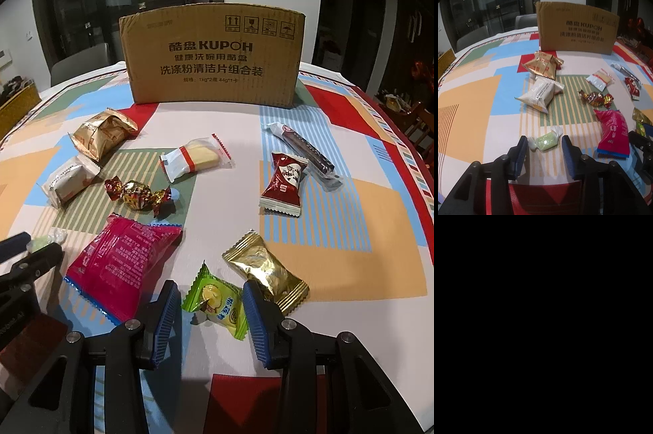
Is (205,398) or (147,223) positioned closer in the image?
(205,398)

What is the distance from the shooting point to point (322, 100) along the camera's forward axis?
302mm

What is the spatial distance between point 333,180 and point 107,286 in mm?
208

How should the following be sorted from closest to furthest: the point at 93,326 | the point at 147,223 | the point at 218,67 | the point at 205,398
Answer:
the point at 205,398, the point at 93,326, the point at 147,223, the point at 218,67

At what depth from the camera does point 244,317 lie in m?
0.105

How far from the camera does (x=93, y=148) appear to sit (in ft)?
0.592

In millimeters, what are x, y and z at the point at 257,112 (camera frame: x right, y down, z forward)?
(54, -141, 248)

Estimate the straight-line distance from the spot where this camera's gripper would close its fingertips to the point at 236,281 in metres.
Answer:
0.016

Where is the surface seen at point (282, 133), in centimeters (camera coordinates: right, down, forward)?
(7.0, -8.9, 19.9)

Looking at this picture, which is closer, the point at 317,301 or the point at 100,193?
the point at 317,301

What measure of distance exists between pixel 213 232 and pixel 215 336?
7.1 centimetres

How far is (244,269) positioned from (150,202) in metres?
0.089

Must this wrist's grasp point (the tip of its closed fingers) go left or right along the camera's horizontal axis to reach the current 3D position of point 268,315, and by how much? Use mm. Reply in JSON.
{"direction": "right", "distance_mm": 25}

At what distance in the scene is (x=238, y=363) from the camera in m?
0.095

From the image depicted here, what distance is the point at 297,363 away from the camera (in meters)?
0.050

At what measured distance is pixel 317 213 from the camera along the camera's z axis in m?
0.157

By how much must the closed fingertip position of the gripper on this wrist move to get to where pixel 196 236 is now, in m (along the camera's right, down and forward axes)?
(-0.011, -0.031, 0.019)

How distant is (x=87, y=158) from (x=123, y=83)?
321 mm

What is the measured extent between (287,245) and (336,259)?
41 mm

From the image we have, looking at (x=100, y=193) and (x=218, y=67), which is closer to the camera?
(x=100, y=193)

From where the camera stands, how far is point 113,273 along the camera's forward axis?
10.3 cm

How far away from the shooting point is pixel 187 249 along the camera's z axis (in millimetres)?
140

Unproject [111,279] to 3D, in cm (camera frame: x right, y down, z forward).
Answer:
(-6.0, 3.5, 10.2)

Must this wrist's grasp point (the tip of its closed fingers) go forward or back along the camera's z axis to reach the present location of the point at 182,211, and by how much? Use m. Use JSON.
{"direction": "forward", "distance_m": 0.031}

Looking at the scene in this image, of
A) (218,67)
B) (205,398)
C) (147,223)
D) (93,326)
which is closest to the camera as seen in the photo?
(205,398)

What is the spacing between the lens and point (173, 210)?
0.520 ft

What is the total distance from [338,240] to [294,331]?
0.342 ft
